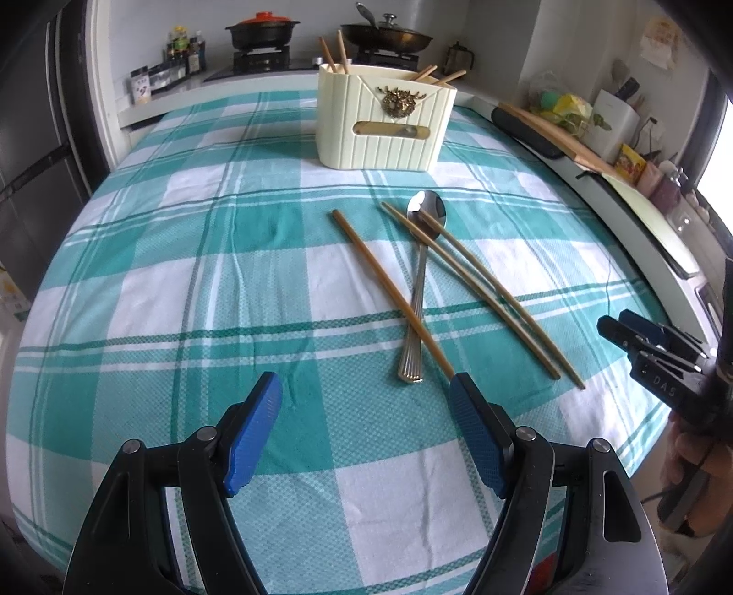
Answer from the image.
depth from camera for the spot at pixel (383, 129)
290 mm.
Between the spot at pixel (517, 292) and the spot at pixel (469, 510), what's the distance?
193 mm.
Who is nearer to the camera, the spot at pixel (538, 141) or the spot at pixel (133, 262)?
The spot at pixel (133, 262).
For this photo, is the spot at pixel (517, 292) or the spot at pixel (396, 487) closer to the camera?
The spot at pixel (396, 487).
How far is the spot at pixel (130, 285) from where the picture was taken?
189 mm.
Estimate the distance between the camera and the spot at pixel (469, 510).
126 mm.
